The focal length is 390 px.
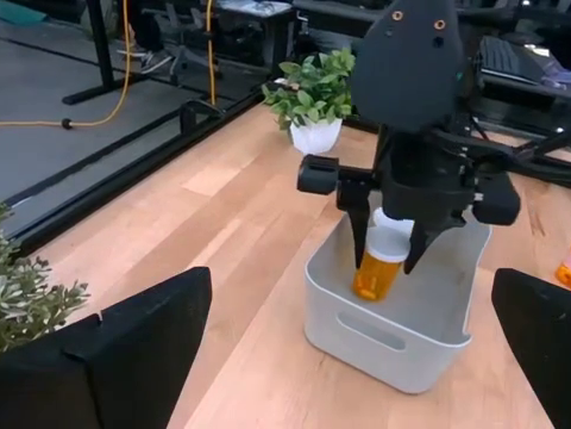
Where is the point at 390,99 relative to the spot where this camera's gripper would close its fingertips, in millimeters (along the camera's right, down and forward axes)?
(47, -89, 121)

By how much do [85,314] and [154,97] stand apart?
2798mm

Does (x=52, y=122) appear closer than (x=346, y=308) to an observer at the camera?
No

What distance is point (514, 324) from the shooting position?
0.092 metres

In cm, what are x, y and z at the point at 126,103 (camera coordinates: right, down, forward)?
(-110.3, -77.4, 274.2)

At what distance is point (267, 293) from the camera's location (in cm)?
39.7

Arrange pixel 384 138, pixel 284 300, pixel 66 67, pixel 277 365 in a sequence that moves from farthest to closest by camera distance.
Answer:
pixel 66 67 → pixel 284 300 → pixel 277 365 → pixel 384 138

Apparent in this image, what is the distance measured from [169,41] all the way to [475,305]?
2.990 m

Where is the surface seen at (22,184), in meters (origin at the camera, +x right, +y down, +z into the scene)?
(-1.253, -0.144, 1.892)

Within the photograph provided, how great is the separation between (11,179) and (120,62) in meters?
1.550

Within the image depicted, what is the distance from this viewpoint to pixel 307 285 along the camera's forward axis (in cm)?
31.8

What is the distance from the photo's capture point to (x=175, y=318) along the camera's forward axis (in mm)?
87

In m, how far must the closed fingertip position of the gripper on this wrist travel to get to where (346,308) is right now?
0.205

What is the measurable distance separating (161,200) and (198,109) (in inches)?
9.74

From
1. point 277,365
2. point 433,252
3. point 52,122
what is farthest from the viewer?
point 52,122

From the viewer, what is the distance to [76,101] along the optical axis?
2.662 meters

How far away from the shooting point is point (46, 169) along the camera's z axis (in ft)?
6.606

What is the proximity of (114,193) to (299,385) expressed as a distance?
0.334 metres

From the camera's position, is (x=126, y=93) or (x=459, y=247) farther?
(x=126, y=93)

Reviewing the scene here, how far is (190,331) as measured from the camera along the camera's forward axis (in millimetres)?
95

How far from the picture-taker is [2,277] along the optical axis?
15.5 centimetres

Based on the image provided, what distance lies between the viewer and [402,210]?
0.886 ft

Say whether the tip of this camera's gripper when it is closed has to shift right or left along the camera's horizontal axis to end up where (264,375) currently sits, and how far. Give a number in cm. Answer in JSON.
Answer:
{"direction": "left", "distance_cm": 3.4}

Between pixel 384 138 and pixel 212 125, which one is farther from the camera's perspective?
pixel 212 125

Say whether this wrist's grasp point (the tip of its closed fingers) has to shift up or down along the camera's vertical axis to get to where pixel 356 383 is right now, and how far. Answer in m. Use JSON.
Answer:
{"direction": "down", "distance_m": 0.125}

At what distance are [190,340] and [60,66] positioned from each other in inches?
147.59

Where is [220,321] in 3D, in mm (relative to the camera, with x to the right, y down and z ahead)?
(-60, 100, 364)
